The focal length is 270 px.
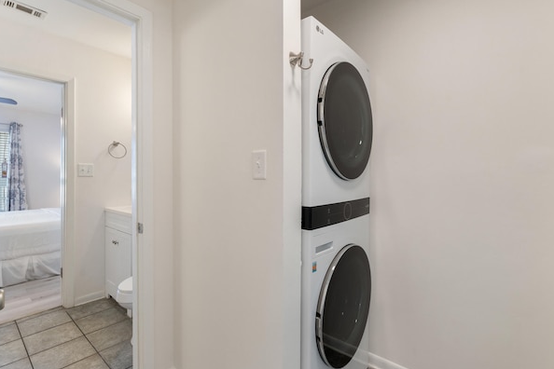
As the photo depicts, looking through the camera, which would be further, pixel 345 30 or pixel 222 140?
pixel 345 30

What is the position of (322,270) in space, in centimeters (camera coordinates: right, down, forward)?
(19, 36, 113)

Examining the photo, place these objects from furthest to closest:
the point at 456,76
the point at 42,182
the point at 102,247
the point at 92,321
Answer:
the point at 42,182
the point at 102,247
the point at 92,321
the point at 456,76

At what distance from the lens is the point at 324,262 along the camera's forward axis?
3.74 feet

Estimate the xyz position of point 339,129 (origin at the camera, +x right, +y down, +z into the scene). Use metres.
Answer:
(0.27, -0.24, 1.17)

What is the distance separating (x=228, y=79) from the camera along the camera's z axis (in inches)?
48.0

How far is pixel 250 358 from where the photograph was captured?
3.73 feet

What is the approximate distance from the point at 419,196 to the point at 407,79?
66cm

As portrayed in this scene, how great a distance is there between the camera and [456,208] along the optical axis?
1.38m

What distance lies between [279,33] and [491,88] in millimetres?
1064

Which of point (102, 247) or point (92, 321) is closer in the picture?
point (92, 321)

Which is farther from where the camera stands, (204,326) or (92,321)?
(92,321)

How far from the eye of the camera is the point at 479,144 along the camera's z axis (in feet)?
4.29

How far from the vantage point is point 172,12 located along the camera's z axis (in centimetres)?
155

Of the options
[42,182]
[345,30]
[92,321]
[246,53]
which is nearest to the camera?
[246,53]

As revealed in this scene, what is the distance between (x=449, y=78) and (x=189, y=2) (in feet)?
4.67

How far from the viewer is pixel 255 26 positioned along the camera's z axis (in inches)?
43.1

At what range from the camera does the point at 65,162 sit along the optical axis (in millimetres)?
2424

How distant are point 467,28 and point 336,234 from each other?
4.01 feet

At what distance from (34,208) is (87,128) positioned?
3950mm

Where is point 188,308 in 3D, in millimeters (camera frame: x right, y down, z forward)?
(-479, 678, 1470)

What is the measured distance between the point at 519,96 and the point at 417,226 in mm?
775

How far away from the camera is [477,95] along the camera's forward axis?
4.29 ft
